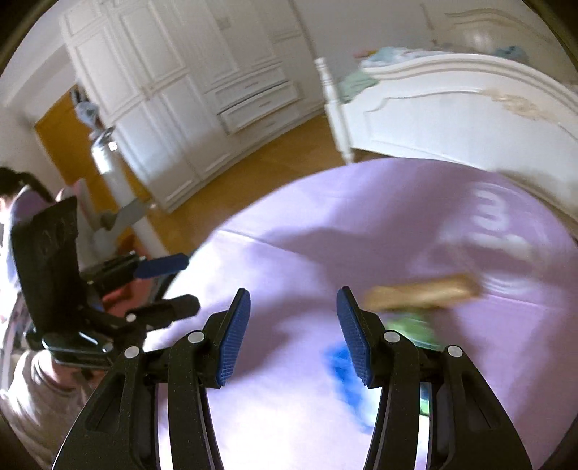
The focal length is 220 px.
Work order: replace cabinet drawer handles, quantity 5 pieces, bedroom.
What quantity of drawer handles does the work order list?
The work order lists 5 pieces.
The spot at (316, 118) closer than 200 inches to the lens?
Yes
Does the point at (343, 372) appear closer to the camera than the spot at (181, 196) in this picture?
Yes
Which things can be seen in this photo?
A black gripper, a purplish surface with blurry brown, green and blue items on it, a bed, cabinets with drawers, a wooden-looking floor and part of a person are in view.
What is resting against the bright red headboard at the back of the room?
The headboard is white, not red.
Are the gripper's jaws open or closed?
They are open.
